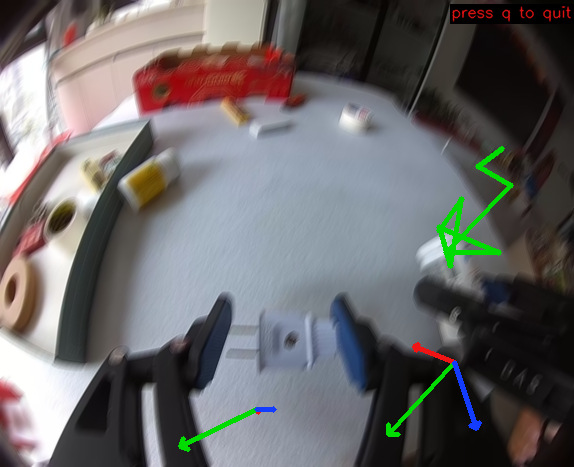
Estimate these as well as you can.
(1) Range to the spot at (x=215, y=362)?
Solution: About 0.081m
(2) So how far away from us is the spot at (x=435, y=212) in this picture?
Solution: About 0.245m
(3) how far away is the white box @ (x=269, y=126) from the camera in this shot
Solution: About 0.272m
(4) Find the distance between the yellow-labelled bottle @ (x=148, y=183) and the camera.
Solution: About 0.169m
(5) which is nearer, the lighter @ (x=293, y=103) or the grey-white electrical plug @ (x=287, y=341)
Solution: The grey-white electrical plug
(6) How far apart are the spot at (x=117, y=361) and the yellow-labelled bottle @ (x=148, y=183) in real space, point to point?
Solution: About 0.161m
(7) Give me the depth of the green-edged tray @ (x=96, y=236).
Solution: About 0.136m
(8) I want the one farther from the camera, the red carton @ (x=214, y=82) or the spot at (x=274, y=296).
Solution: The red carton @ (x=214, y=82)
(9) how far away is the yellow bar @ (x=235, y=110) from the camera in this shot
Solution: About 0.298m
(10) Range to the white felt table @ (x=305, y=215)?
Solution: About 0.204m
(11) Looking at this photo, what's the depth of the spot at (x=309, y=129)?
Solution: About 0.303m
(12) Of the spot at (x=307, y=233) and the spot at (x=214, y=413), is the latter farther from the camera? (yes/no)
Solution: No
